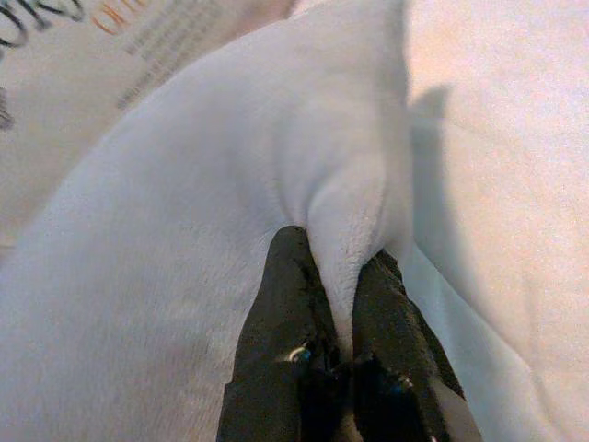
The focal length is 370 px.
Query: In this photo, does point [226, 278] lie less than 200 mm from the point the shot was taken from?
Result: yep
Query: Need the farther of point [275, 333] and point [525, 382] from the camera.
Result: point [525, 382]
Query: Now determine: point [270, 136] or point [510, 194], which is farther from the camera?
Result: point [510, 194]
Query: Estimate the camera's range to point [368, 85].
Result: 130 mm
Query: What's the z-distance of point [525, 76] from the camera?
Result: 288 mm
